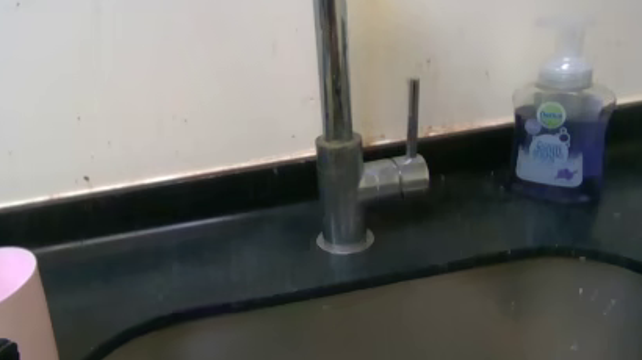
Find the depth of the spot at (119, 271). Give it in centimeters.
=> About 43.3 centimeters
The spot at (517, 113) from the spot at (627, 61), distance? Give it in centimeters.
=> About 15.9 centimeters
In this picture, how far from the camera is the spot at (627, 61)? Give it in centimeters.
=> About 57.6 centimeters
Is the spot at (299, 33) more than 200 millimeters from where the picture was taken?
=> Yep
